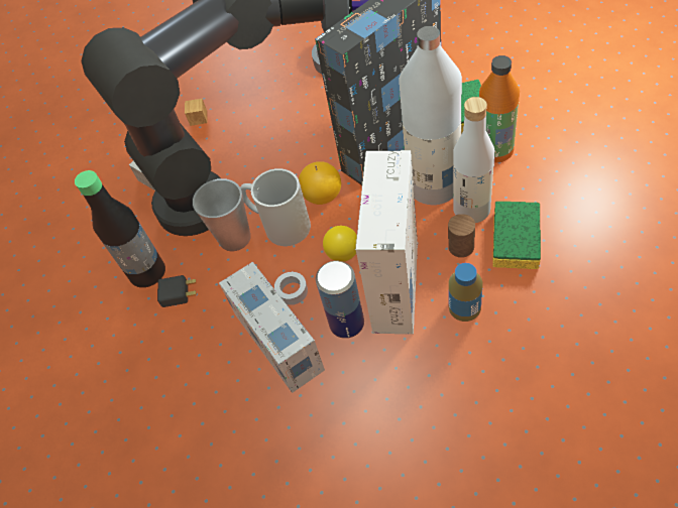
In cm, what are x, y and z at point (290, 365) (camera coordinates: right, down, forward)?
(-6.4, 14.8, 94.8)

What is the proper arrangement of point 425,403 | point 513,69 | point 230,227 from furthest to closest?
point 513,69 > point 230,227 > point 425,403

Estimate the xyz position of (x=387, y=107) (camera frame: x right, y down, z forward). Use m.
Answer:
(0.078, -0.232, 1.117)

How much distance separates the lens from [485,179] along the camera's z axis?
1.046 meters

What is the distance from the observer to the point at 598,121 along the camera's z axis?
1.214 metres

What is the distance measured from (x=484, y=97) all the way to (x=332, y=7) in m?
0.295

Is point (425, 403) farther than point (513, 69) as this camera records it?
No

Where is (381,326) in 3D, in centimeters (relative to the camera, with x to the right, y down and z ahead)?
(6.2, 10.4, 101.9)

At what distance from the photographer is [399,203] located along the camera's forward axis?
0.893 metres

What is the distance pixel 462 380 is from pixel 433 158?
0.333 metres

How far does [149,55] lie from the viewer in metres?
0.951

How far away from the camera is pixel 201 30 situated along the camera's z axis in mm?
1045

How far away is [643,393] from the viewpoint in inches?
36.77

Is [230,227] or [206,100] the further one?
[206,100]

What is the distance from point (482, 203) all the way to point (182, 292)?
1.583ft

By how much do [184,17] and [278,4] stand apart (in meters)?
0.163

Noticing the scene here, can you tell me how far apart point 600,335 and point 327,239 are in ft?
1.395

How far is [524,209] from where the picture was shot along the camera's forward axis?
1093mm

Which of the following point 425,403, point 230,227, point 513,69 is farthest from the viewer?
point 513,69

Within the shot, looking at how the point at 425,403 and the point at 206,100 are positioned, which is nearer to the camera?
the point at 425,403

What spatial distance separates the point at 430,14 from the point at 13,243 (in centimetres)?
78.5

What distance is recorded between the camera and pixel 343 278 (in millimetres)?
943

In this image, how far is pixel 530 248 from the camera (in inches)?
41.37
